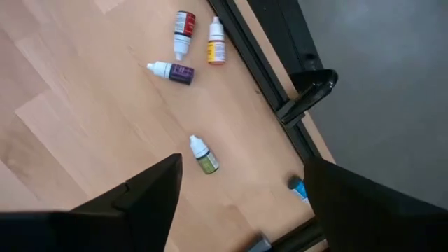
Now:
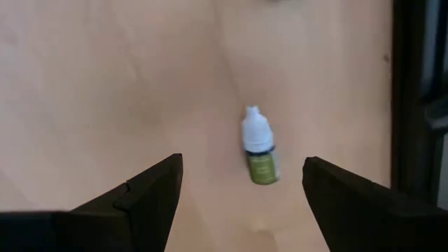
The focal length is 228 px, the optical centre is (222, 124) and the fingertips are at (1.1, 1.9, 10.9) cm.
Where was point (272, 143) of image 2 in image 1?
[207, 150]
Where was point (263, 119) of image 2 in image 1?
[198, 139]
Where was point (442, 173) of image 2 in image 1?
[316, 143]
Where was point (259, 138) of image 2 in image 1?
[198, 149]
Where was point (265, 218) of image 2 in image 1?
[227, 196]
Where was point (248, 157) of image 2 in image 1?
[197, 160]
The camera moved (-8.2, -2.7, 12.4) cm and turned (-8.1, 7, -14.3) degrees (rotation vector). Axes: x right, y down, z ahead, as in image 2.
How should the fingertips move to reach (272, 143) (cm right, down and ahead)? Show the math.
In image 1: (207, 150)
Lens distortion: small
Without the rotation = (207, 150) rotated by (8.1, -7, 14.3) degrees = (177, 110)
Shift in x = 177 - 272 = -95 px
Pixels from centre = 177 - 222 = -45 px
Depth = (focal length · move right - pixels from centre · move ahead) / shift = (228 · (-8.2) - (-45) · 12.4) / (-95) = (-1869.6 - (-558)) / (-95) = -1311.6 / (-95) = 13.8 cm
Right of the camera = (x - centre x) · depth / focal length = (272 - 222) · 13.8 / 228 = 3.0 cm
Down from the camera = (y - centre y) · depth / focal length = (143 - 124) · 13.8 / 228 = 1.1 cm
Offset = (right, down, depth) - fingertips = (3.0, 1.1, 13.8) - (1.1, 1.9, 10.9) = (1.9, -0.8, 2.9) cm
Between the fingers? no
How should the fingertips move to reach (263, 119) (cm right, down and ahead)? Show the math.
In image 1: (198, 139)
Lens distortion: small
Without the rotation = (198, 139) rotated by (8.1, -7, 14.3) degrees = (170, 97)
Shift in x = 170 - 263 = -93 px
Pixels from centre = 170 - 222 = -52 px
Depth = (focal length · move right - pixels from centre · move ahead) / shift = (228 · (-8.2) - (-52) · 12.4) / (-93) = (-1869.6 - (-644.8)) / (-93) = -1224.8 / (-93) = 13.2 cm
Right of the camera = (x - centre x) · depth / focal length = (263 - 222) · 13.2 / 228 = 2.4 cm
Down from the camera = (y - centre y) · depth / focal length = (119 - 124) · 13.2 / 228 = -0.3 cm
Offset = (right, down, depth) - fingertips = (2.4, -0.3, 13.2) - (1.1, 1.9, 10.9) = (1.3, -2.2, 2.3) cm
Between the fingers? no
